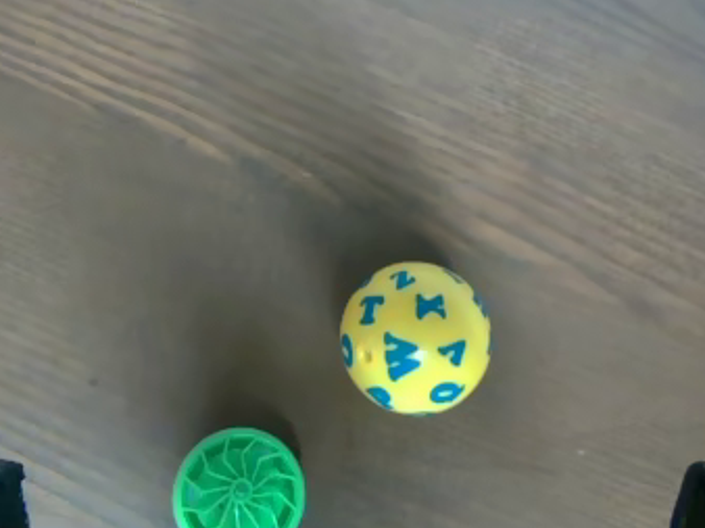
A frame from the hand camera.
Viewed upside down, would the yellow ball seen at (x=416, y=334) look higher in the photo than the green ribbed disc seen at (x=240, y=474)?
no
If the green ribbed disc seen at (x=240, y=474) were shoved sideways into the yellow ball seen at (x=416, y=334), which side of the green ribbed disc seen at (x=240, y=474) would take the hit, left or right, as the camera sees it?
right
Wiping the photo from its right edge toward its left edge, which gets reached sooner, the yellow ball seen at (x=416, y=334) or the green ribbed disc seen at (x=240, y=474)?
the yellow ball
